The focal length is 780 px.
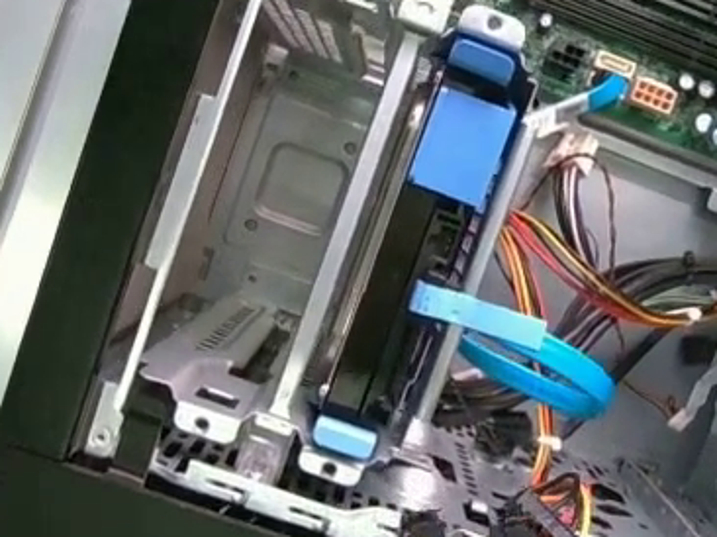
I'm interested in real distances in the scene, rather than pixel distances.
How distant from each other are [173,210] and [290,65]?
178 mm

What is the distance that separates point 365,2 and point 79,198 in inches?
3.65

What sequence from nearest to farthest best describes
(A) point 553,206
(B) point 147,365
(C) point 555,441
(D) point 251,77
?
(B) point 147,365
(C) point 555,441
(D) point 251,77
(A) point 553,206

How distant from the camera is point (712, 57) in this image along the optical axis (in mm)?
328

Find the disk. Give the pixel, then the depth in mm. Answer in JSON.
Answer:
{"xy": [379, 289], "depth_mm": 212}

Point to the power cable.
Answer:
(551,528)

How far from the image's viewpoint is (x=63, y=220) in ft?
0.63

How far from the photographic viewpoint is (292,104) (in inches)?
14.12

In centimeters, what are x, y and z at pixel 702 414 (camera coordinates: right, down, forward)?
(16.7, 7.1, 36.5)

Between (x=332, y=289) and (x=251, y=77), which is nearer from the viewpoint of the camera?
(x=332, y=289)

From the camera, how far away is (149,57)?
0.19 m

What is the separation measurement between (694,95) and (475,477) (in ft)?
0.65

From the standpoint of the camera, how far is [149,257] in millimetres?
198

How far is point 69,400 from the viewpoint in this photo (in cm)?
19.7

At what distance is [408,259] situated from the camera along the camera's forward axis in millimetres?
211

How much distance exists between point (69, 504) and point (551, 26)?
0.27 m

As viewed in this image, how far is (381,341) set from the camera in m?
0.21

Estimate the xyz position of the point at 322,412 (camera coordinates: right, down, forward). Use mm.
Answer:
(-10, 39, 214)

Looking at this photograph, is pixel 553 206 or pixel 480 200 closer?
pixel 480 200
